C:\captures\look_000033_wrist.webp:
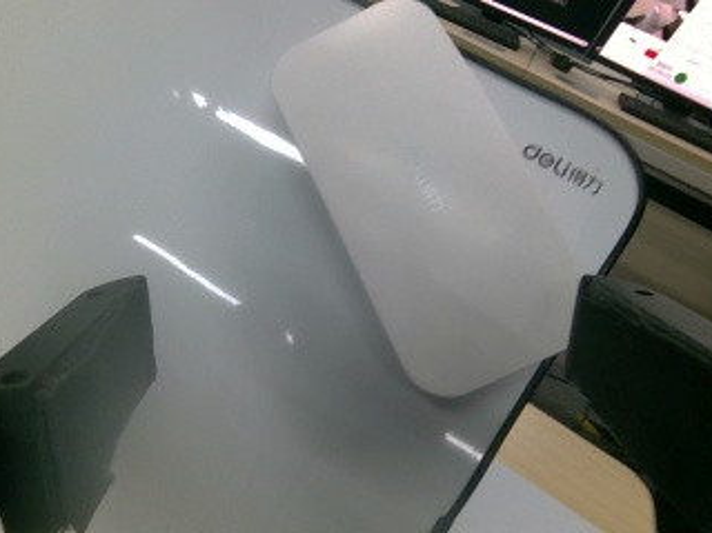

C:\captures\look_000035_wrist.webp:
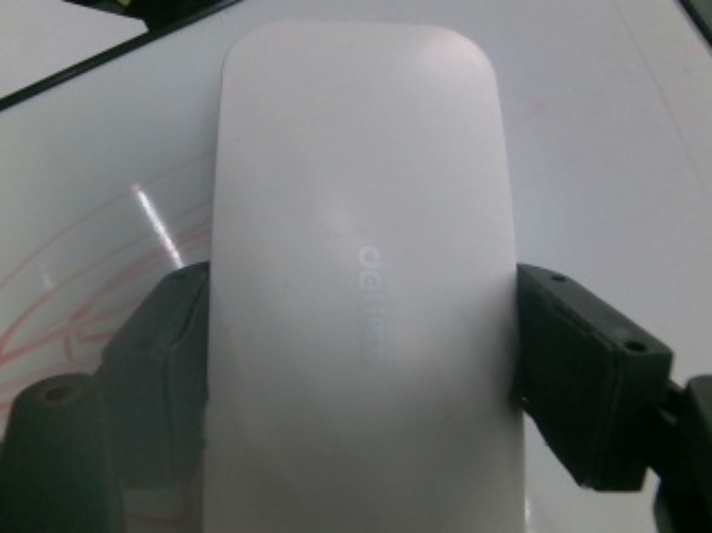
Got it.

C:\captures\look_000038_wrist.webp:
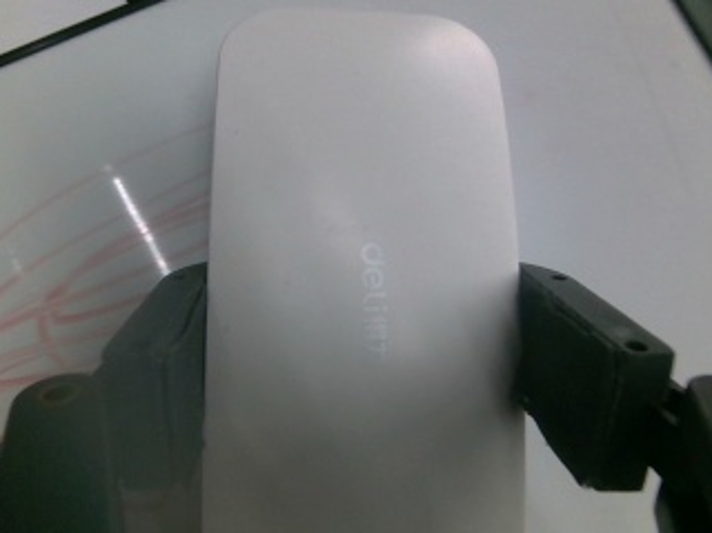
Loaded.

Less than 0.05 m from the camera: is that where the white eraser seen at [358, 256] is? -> no
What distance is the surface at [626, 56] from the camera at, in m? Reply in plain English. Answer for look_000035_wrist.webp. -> I'd say 0.149 m.
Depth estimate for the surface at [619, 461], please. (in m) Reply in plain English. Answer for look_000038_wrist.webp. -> 0.073 m.
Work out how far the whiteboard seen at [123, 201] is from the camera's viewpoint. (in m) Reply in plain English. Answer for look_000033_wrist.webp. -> Its depth is about 0.188 m.
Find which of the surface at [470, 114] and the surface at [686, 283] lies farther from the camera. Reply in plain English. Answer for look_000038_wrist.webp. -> The surface at [686, 283], I'd say.
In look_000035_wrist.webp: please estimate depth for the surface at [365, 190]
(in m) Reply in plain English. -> It's roughly 0.094 m from the lens.
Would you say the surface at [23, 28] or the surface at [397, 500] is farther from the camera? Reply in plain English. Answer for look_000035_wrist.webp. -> the surface at [23, 28]
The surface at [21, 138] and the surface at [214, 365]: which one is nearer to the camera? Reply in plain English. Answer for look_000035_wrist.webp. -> Looks like the surface at [214, 365].
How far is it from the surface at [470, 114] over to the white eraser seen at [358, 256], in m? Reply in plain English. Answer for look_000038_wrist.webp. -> roughly 0.038 m
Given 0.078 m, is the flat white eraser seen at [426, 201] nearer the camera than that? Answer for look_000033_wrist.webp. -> no
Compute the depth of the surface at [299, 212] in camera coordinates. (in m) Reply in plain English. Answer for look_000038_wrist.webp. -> That's 0.089 m.
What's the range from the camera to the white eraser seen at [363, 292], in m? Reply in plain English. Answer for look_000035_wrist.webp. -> Close to 0.089 m.
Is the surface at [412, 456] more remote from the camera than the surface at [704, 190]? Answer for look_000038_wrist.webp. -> no
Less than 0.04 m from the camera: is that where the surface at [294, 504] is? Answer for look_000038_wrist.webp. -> no
